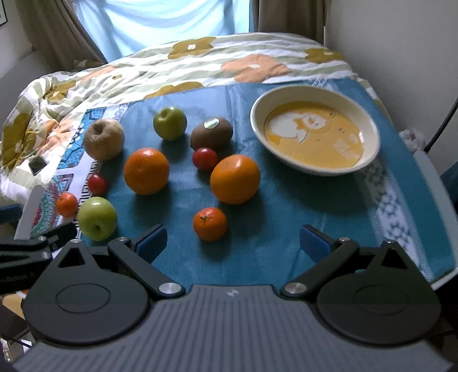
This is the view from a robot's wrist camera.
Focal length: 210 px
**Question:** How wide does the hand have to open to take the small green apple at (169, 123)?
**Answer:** 53 millimetres

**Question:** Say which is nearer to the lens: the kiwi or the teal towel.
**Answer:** The teal towel

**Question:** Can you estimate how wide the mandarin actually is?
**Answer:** 38 millimetres

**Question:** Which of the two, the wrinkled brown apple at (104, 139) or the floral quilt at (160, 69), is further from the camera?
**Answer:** The floral quilt

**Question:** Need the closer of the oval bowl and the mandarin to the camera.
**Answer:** The mandarin

